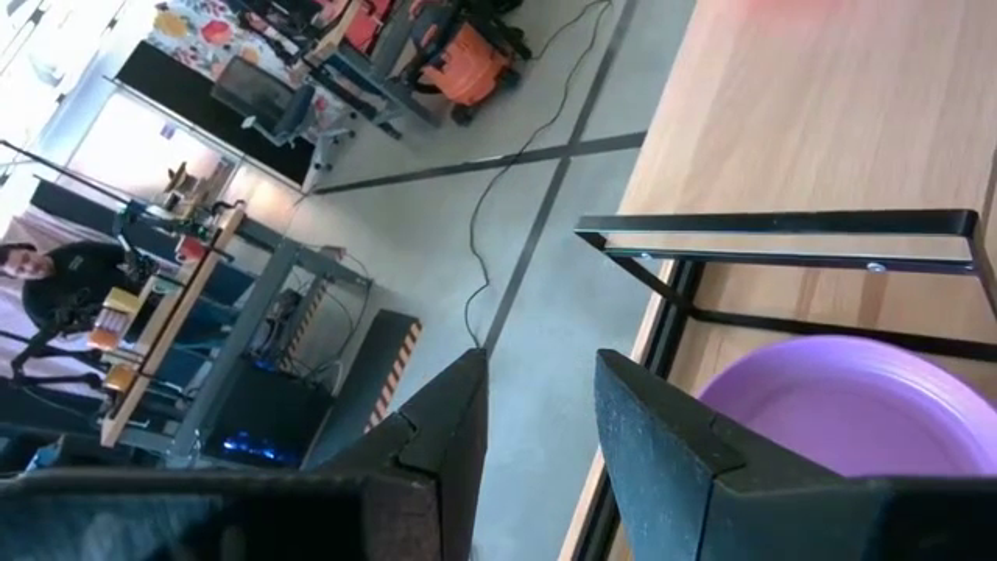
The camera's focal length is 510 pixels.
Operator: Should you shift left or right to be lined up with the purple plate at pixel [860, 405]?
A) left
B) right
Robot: B) right
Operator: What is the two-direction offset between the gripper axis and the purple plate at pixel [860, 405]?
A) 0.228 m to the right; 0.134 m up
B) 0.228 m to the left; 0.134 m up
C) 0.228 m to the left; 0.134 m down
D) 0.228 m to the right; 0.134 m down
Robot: D) 0.228 m to the right; 0.134 m down
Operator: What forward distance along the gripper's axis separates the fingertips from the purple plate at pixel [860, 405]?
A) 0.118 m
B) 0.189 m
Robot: B) 0.189 m
